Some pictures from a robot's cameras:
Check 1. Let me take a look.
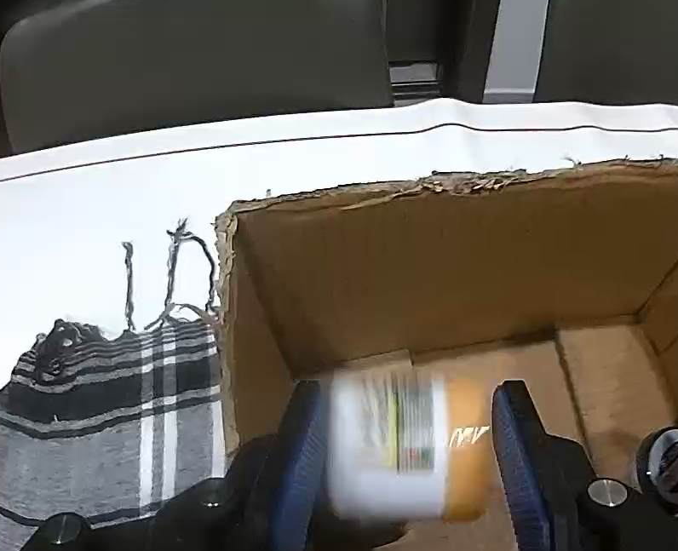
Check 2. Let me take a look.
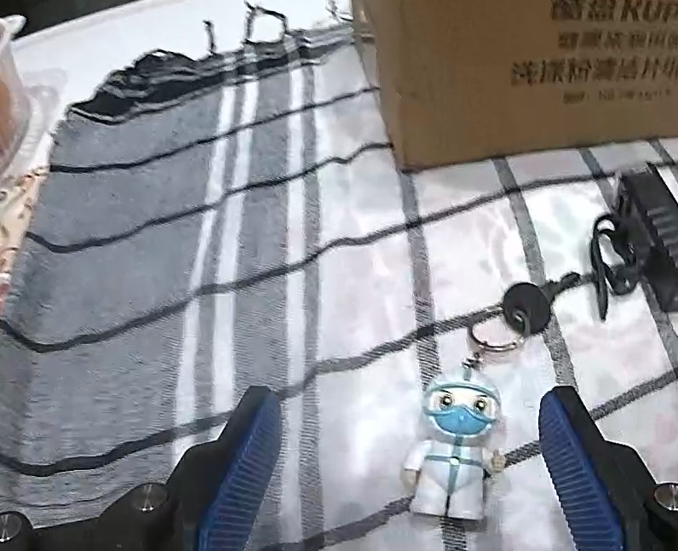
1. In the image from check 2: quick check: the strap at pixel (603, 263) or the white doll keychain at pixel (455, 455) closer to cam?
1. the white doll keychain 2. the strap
1
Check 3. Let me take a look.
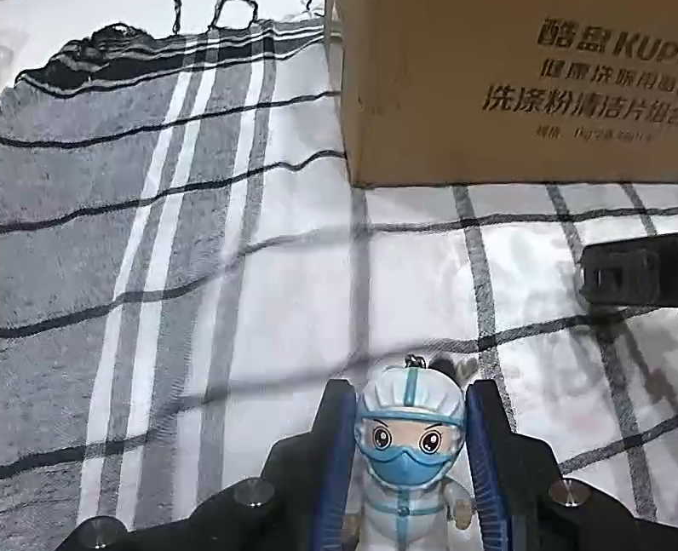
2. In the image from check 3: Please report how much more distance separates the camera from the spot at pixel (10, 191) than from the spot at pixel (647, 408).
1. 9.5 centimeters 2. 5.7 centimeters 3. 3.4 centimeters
2
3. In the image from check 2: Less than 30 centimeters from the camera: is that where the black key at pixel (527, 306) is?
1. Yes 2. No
1
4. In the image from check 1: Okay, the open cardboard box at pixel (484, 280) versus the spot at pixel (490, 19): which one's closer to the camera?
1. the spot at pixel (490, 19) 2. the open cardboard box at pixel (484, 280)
2
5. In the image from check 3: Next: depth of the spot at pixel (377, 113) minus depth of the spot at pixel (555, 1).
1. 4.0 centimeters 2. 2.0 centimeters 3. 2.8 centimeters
1
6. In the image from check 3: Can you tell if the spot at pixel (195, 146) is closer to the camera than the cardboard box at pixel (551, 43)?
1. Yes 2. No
2
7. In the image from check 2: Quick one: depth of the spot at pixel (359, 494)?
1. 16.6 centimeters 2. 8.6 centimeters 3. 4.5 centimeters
1
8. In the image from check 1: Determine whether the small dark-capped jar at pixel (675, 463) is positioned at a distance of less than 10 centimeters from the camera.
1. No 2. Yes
1
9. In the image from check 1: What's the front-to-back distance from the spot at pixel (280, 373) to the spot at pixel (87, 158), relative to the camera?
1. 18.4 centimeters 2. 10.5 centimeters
1
